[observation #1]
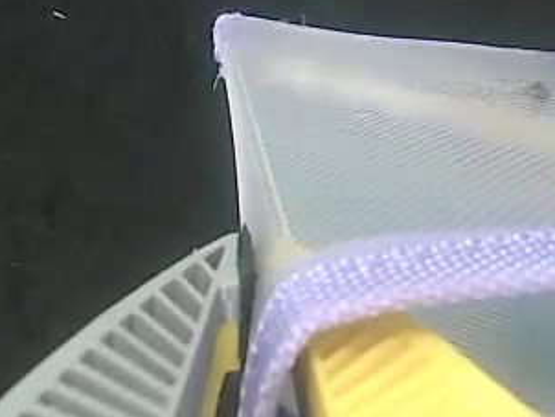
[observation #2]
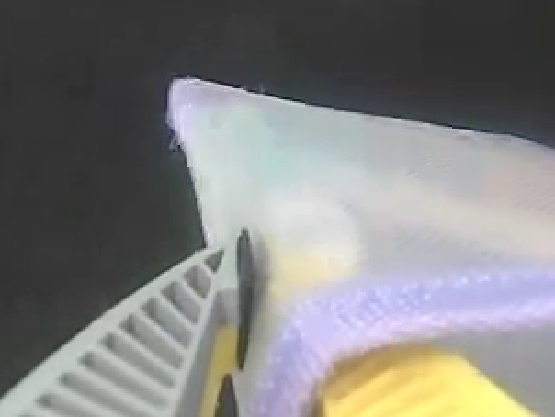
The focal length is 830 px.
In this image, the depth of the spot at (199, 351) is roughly 11.3 centimetres.
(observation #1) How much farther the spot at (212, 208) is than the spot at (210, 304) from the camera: 17.3 centimetres.
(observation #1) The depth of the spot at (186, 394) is 10.4 centimetres.
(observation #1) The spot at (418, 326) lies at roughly 10.9 centimetres from the camera.
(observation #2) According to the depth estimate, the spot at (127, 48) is 27.7 centimetres from the camera.
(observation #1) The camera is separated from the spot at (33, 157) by 27.9 centimetres.
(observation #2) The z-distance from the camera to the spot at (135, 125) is 27.7 centimetres.
